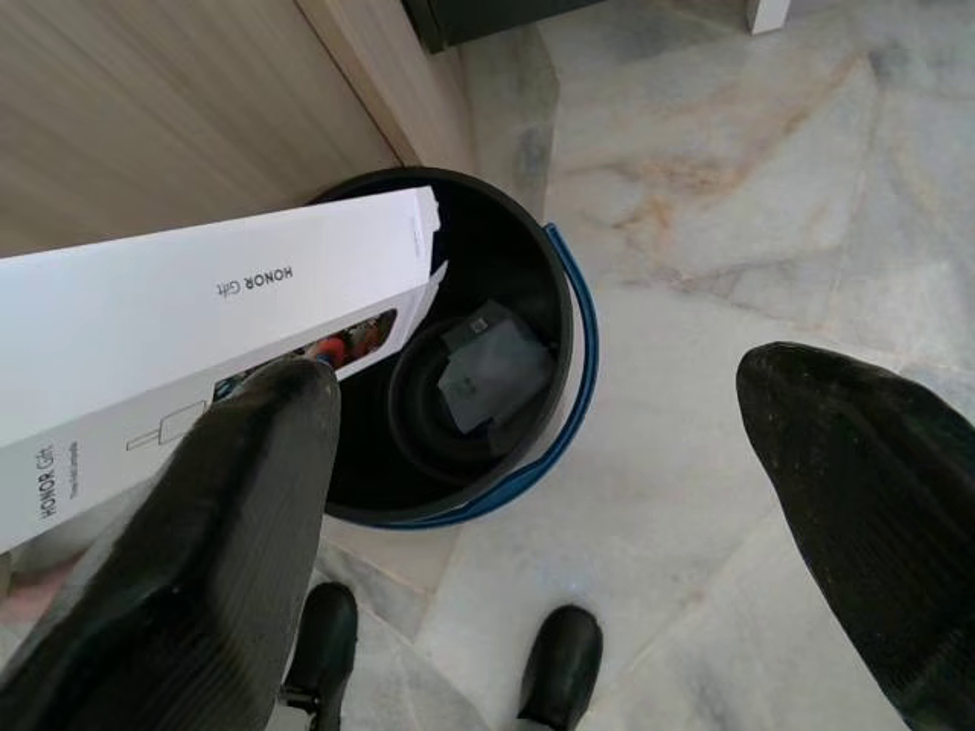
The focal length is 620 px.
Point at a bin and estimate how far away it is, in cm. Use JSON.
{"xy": [567, 305], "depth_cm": 45.9}
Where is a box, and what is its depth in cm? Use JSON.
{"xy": [197, 311], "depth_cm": 26.8}
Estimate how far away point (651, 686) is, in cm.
61.8
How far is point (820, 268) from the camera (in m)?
0.677
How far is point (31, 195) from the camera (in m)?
0.489
